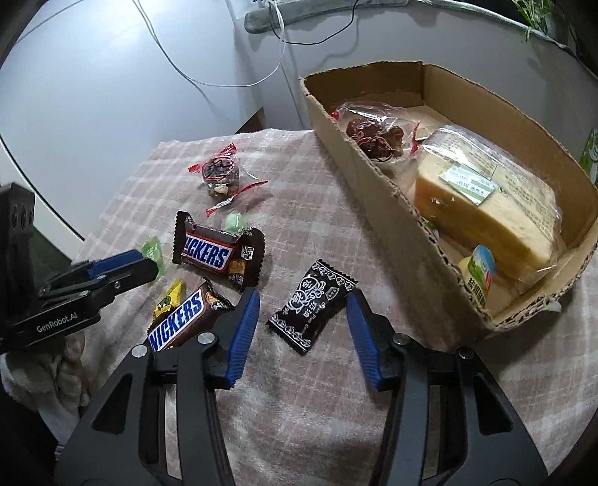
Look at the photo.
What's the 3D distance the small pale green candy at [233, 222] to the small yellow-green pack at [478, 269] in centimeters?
Around 15.8 centimeters.

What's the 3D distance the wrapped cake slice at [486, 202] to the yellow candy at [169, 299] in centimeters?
Around 20.2 centimeters.

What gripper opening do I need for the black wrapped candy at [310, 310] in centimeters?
Around 2.4 centimeters.

